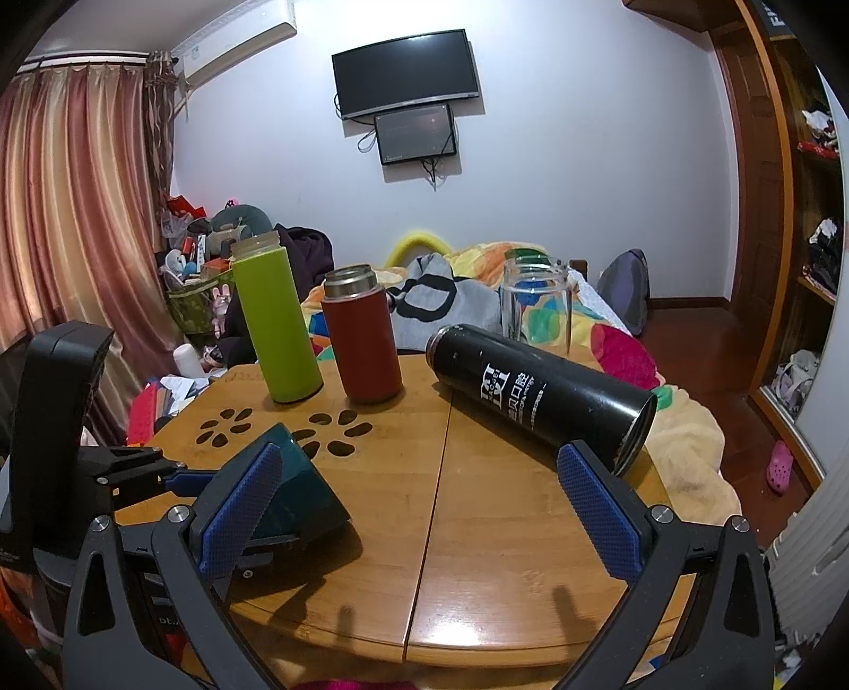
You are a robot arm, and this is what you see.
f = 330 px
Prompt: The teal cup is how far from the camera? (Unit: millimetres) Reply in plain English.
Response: It's about 146 millimeters away.

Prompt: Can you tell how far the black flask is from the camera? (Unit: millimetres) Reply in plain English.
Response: 206 millimeters, roughly.

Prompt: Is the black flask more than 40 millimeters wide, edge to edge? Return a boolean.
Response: true

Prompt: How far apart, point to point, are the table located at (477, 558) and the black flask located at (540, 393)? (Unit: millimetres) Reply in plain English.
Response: Around 112 millimeters.

